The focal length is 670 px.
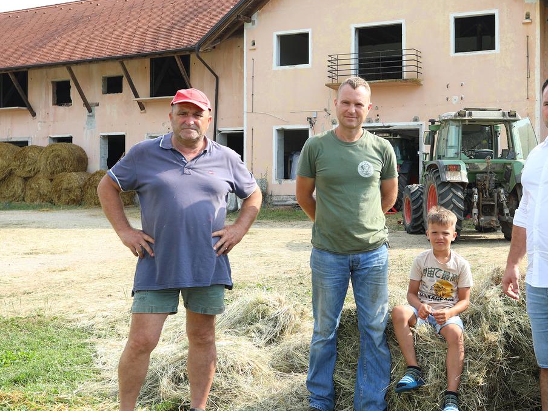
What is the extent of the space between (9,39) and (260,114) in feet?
40.5

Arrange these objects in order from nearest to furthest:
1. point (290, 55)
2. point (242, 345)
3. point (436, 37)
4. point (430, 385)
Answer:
point (430, 385), point (242, 345), point (436, 37), point (290, 55)

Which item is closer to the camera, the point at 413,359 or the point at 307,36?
the point at 413,359

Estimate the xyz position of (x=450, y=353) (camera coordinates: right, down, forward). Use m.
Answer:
(0.91, 0.76, 3.40)

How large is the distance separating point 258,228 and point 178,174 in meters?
10.7

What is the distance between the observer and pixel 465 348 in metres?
3.49

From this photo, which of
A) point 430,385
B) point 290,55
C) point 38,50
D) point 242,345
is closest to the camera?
point 430,385

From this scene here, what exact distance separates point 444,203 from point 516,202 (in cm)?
159

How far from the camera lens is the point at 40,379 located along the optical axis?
438cm

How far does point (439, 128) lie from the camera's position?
1104 centimetres

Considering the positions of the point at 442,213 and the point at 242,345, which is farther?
the point at 242,345

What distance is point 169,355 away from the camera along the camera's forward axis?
4.44 m

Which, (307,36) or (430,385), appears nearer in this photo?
(430,385)

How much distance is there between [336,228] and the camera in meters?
3.46

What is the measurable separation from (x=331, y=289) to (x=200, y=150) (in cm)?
100

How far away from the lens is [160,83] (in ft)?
75.0

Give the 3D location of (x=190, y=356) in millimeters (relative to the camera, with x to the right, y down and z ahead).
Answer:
(-430, 782, 3563)

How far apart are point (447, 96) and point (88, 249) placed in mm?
9515

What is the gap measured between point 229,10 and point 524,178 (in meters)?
18.2

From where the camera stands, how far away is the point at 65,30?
81.2 ft

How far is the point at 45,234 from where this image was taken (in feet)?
44.5

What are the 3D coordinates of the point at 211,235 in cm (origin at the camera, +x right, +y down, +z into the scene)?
(-31, 15, 341)

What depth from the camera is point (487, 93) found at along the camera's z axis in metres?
15.7
